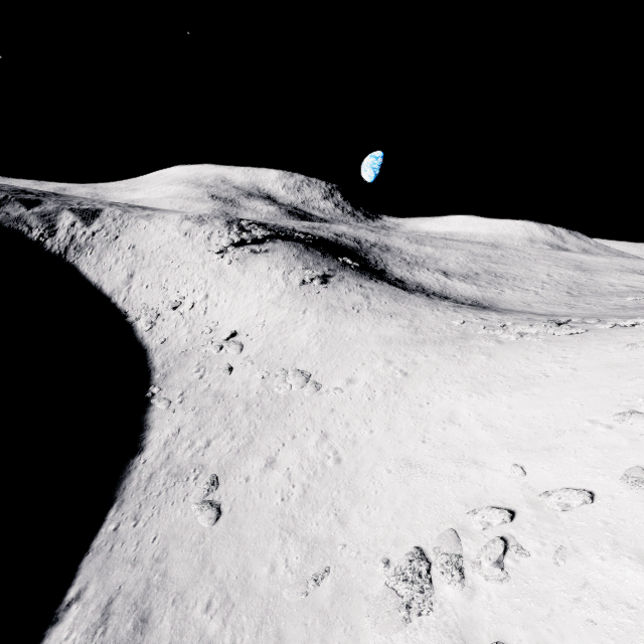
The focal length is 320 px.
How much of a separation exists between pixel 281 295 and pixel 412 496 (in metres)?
28.3

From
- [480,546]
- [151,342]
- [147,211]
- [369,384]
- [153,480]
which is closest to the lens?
[480,546]

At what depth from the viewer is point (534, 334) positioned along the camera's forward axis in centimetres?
2197

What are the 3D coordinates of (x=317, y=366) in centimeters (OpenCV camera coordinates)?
(-37, 364, 2614)

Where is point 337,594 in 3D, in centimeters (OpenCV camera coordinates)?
(48, 838, 991)

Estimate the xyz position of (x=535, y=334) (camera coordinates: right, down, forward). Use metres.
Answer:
(14.56, 0.86, 21.92)

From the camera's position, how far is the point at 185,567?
40.6 ft

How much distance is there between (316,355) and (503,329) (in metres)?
14.6

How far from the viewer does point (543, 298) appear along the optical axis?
46938 millimetres

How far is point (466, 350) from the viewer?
2233 cm

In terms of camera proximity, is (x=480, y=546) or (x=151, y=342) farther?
(x=151, y=342)

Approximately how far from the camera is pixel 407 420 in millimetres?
17312

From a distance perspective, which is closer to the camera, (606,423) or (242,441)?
(606,423)

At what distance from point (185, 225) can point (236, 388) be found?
3135 centimetres

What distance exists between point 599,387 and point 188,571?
18355mm

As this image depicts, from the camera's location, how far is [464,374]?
19516 mm

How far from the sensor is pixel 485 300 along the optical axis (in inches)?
1778

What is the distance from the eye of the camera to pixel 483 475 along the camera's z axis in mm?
12234

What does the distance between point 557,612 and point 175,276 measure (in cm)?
4207

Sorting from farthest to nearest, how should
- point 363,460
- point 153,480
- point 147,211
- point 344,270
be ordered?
point 147,211, point 344,270, point 153,480, point 363,460

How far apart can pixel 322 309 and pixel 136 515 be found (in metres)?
24.1

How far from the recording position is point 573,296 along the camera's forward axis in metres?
47.2
